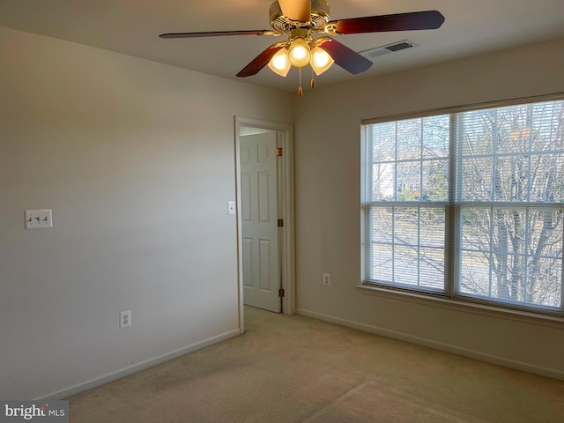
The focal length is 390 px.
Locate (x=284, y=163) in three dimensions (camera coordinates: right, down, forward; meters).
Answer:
(0.02, -0.51, 4.11)

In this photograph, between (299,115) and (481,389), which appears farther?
(299,115)

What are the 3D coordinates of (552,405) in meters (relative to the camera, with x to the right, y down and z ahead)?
(1.68, 1.20, 2.39)

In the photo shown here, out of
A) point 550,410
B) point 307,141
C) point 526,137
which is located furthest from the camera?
point 307,141

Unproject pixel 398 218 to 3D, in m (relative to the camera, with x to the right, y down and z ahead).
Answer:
(1.05, 0.07, 3.46)

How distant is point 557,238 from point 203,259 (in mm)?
2706

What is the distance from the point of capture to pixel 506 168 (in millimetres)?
2879

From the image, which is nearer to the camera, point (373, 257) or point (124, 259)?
point (124, 259)

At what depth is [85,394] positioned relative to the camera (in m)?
2.59

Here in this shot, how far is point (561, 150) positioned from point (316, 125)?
209 cm

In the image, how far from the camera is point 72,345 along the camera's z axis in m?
2.59

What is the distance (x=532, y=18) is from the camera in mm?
2283

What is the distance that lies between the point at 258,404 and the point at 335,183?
2.15 metres

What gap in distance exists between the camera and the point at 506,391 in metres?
2.56

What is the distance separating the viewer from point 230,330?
3.58m

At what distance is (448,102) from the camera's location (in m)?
3.10

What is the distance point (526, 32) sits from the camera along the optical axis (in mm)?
2482

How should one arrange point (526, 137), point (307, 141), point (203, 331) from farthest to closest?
point (307, 141), point (203, 331), point (526, 137)

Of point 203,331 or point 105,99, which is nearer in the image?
point 105,99

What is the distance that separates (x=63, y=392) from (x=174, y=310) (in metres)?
0.92

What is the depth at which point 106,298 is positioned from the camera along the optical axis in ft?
9.03

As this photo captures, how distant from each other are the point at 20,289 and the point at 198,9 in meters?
1.97

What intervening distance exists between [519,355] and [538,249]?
804 millimetres
